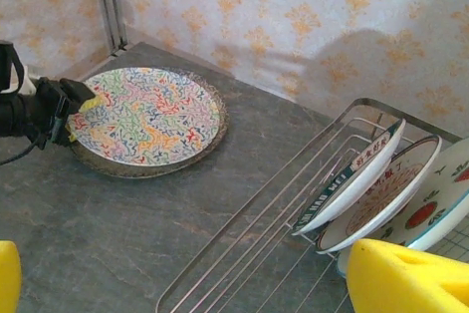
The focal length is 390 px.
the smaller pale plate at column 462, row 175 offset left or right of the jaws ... 27.9 cm right
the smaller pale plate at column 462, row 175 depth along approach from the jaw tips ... 24.9 cm
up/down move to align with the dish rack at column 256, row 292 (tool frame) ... 31.6 cm down
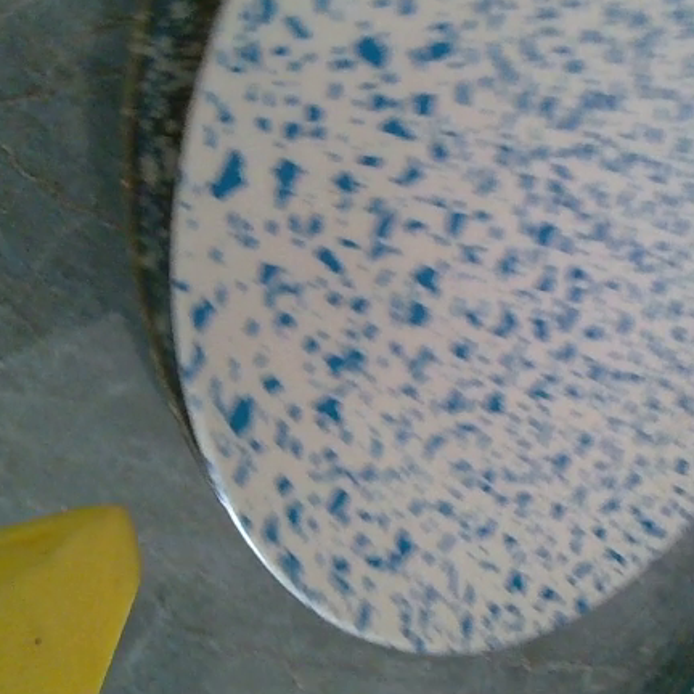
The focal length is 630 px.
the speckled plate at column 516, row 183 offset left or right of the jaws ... 1.6 cm right
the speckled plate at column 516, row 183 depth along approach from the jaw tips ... 8.3 cm
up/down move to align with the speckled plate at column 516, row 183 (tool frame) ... 3.5 cm up
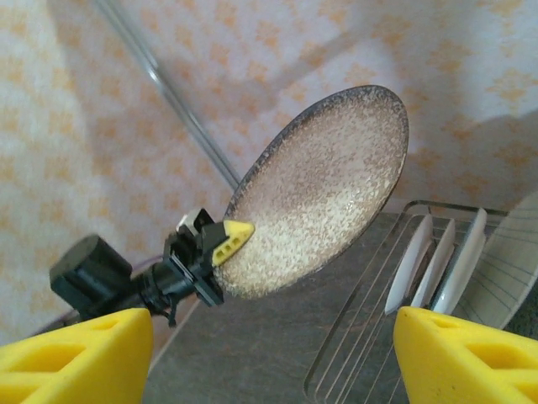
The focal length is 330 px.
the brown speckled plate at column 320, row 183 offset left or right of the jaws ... 5.1 cm right
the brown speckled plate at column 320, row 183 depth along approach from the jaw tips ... 25.7 cm
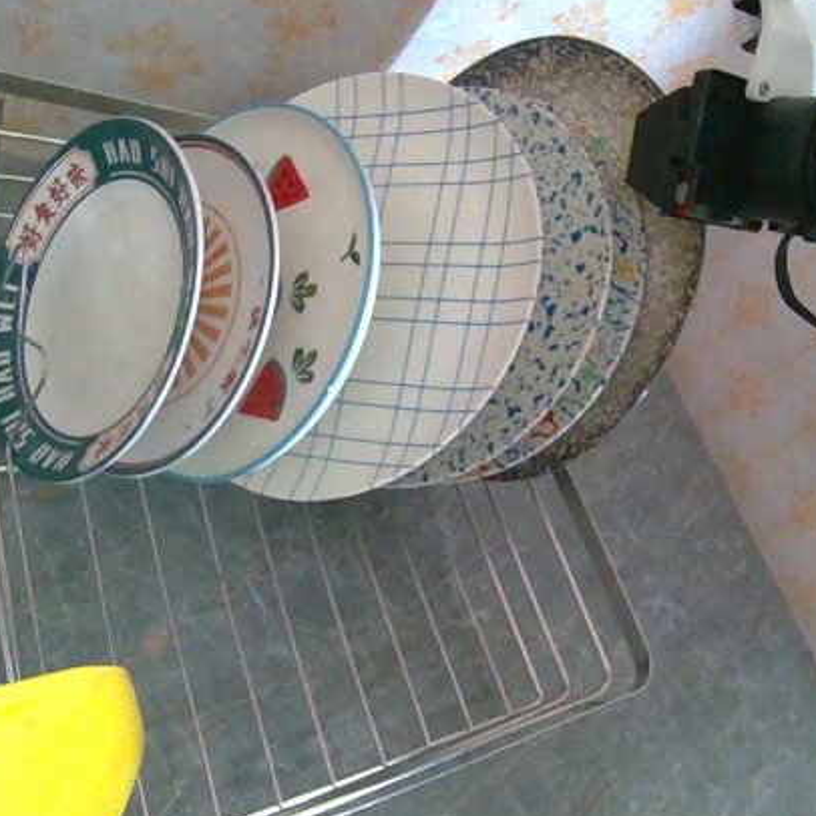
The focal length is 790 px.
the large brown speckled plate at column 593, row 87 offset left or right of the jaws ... 4.2 cm right
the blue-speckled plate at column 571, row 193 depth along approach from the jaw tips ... 38.2 cm
